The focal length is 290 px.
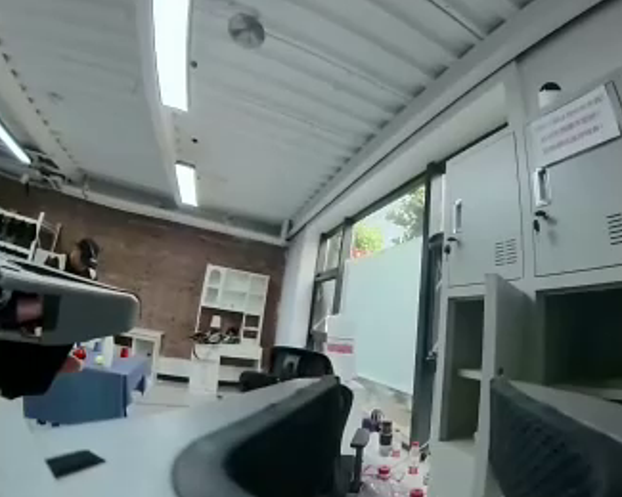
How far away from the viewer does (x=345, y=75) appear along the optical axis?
1.852 metres

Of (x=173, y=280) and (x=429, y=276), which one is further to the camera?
(x=173, y=280)

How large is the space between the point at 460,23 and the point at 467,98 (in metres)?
0.450

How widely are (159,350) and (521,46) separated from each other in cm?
539.8

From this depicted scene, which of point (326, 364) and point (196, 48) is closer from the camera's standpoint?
point (326, 364)

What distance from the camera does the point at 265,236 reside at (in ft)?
16.523

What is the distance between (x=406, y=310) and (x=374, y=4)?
2132 mm

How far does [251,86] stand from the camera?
216.4 cm

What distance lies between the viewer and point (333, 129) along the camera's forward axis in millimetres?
2493

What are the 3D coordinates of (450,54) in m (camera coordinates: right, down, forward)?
(0.784, -1.233, 1.433)

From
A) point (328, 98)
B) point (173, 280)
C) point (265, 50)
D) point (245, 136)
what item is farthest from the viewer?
point (173, 280)

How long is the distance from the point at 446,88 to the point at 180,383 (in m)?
4.935

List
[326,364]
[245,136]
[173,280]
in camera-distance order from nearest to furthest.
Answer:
[326,364]
[245,136]
[173,280]

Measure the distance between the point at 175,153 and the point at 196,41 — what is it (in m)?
1.738

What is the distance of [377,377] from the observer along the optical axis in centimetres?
242.3

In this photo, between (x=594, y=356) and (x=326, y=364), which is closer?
(x=594, y=356)

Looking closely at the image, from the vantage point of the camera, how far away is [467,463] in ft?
1.792

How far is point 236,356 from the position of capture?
4.410 meters

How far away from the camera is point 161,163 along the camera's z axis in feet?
12.053

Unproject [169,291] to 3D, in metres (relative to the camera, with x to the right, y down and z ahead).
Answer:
(-2.233, 0.658, 4.621)

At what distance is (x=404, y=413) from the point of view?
1986 mm

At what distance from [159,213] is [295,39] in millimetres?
3812

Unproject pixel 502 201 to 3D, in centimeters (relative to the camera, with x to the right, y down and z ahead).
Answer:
(48.0, -12.3, 61.8)
